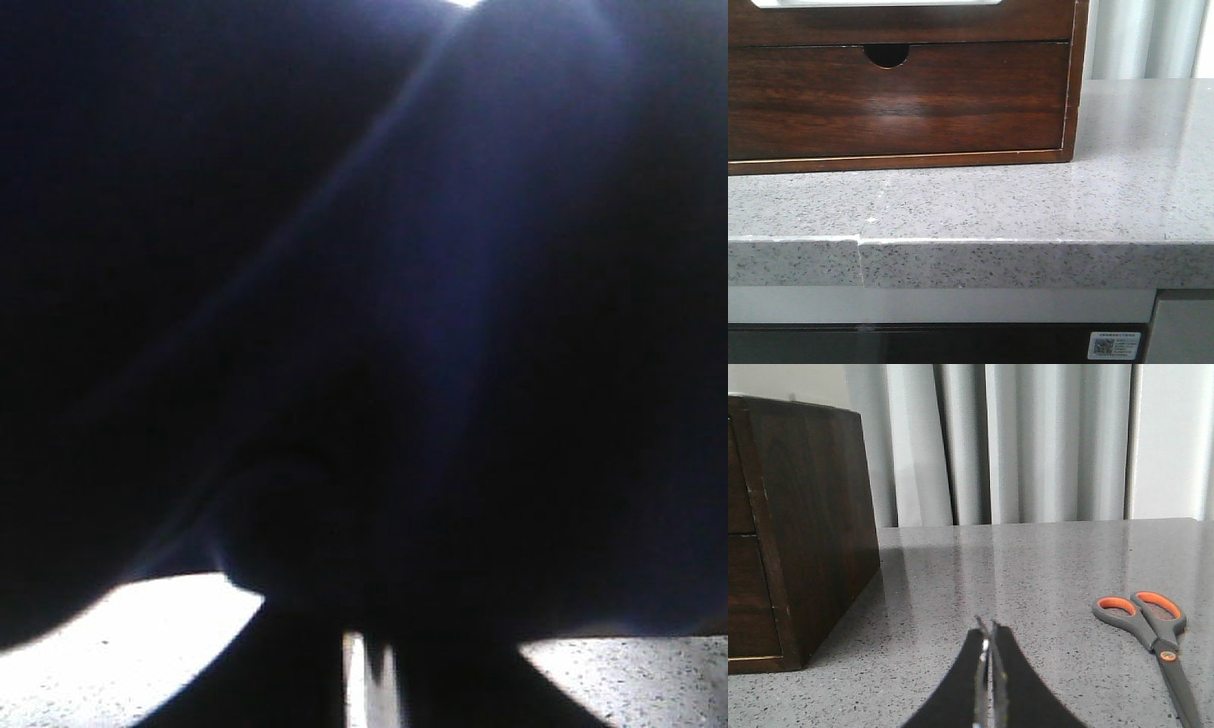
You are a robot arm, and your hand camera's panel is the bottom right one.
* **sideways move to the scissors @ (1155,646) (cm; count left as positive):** -13
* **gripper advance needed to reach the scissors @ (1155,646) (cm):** 17
